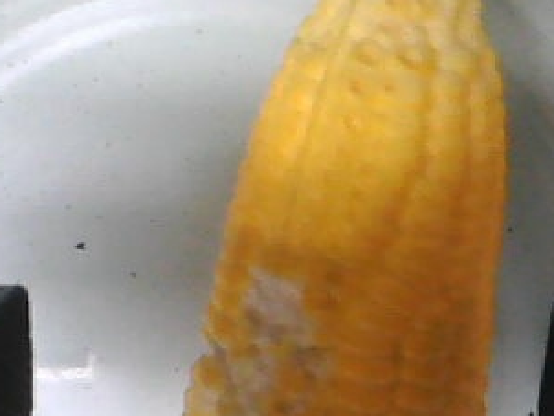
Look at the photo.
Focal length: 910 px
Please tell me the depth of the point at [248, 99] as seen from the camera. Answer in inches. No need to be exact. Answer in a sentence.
The camera is separated from the point at [248, 99] by 7 inches.
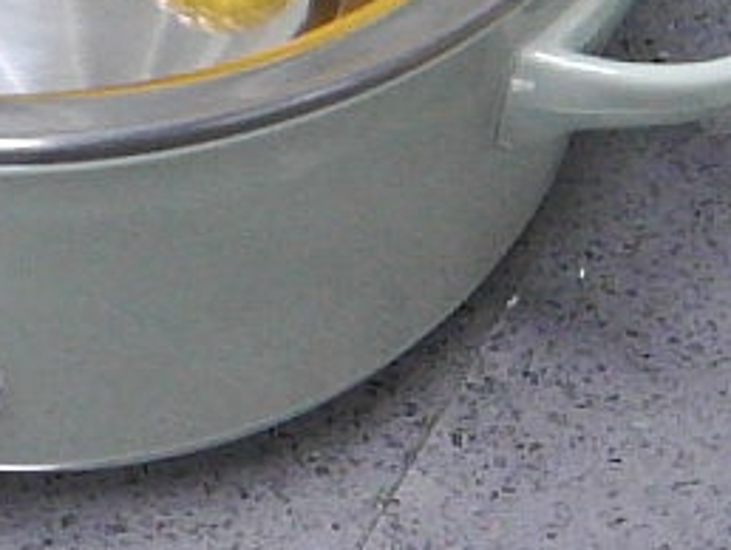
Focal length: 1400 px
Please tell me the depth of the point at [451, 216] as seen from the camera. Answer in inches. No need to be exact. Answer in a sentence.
The camera is separated from the point at [451, 216] by 10 inches.
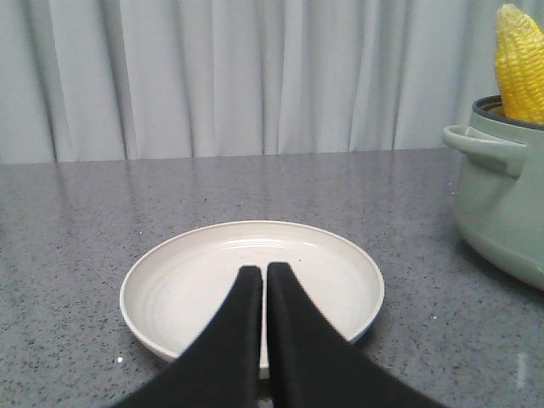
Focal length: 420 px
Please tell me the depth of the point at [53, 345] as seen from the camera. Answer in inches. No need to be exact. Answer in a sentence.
The camera is separated from the point at [53, 345] by 12 inches.
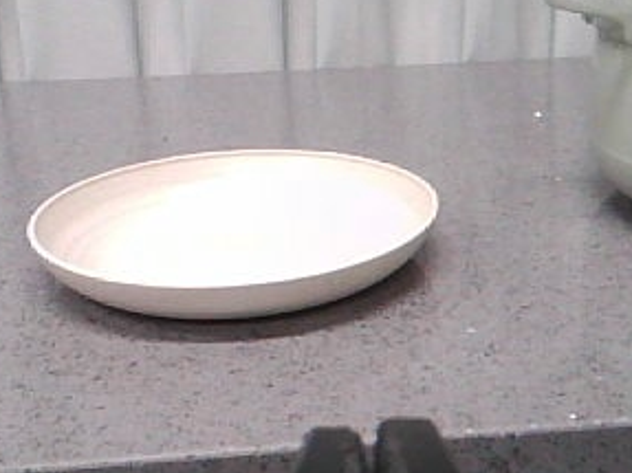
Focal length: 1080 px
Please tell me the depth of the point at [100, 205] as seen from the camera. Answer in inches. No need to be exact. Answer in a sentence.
The camera is separated from the point at [100, 205] by 23 inches.
